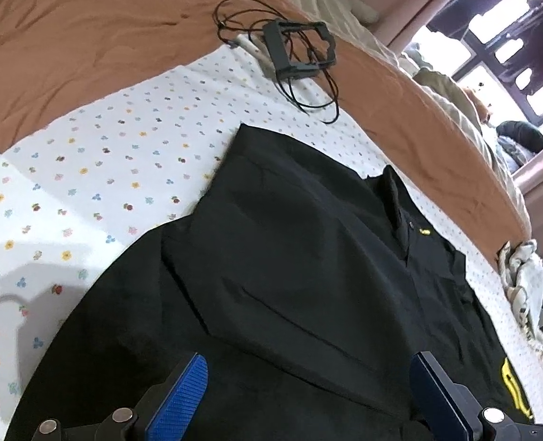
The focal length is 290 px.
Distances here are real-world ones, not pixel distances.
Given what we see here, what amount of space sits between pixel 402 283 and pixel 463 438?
0.285 metres

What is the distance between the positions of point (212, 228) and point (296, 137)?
0.269 meters

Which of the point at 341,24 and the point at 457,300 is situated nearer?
the point at 457,300

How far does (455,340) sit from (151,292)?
370 millimetres

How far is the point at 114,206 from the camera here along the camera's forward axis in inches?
8.02

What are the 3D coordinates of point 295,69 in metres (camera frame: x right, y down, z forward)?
(0.033, -0.267, 0.462)

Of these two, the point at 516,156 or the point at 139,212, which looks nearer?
the point at 139,212

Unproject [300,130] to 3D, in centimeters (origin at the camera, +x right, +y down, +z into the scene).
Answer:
(4.3, -14.5, 45.3)

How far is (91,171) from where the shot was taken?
8.28 inches

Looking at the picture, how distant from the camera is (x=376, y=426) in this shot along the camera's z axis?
17.8cm

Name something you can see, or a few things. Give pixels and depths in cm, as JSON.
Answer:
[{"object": "dotted sheet", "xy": [81, 191], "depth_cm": 19.5}]

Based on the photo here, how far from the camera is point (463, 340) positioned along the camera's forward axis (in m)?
0.328

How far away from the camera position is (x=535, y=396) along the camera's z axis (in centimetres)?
39.0

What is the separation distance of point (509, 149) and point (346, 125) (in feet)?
5.264

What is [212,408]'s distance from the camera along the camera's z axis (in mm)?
138

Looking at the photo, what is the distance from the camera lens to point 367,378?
0.672 feet

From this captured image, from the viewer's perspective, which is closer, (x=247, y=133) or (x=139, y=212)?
(x=139, y=212)

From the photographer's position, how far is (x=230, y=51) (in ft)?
1.513
